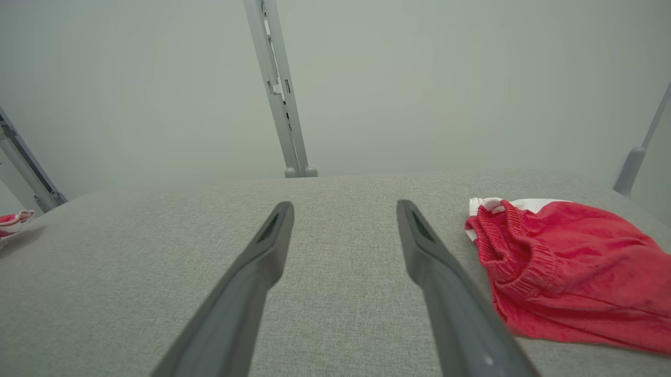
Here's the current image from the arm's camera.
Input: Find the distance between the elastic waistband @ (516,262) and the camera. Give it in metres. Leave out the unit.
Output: 0.199
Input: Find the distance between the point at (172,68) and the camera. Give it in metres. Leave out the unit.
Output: 0.725
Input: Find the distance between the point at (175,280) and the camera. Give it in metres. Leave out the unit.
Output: 0.282
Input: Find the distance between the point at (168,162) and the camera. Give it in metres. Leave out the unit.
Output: 0.886
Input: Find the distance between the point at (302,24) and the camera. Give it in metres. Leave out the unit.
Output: 0.629
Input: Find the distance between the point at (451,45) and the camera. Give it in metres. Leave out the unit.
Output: 0.608
